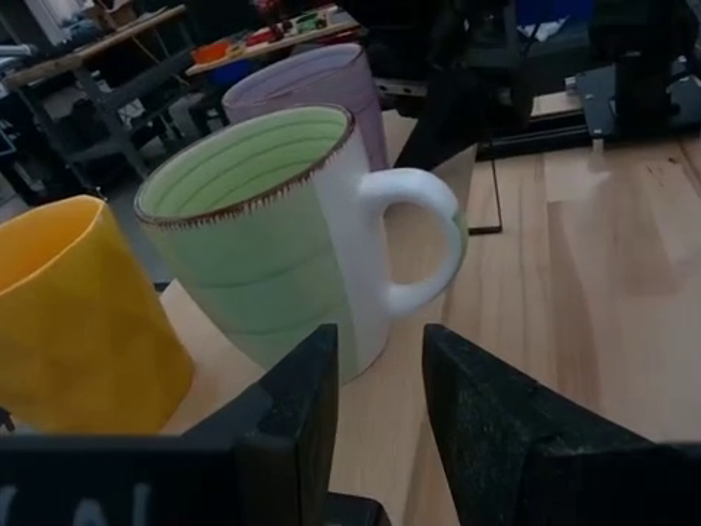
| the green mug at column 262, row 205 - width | 10.8 centimetres. |
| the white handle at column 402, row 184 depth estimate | 16.2 centimetres. |
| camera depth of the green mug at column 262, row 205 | 14.2 centimetres. |
